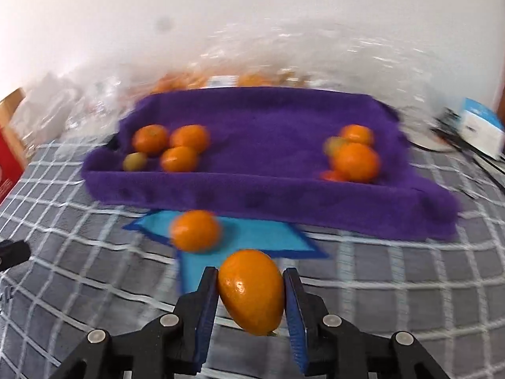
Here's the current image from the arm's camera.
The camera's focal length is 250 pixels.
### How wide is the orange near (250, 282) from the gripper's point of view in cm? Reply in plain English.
Roughly 2.8 cm.

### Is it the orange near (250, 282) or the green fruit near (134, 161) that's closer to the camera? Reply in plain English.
I'd say the orange.

